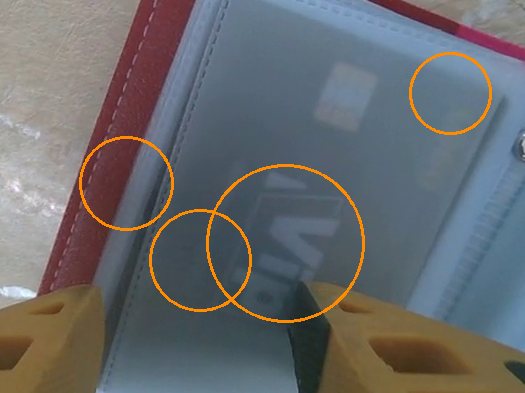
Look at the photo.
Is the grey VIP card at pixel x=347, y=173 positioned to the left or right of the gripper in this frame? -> right
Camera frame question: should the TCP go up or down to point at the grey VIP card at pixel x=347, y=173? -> up
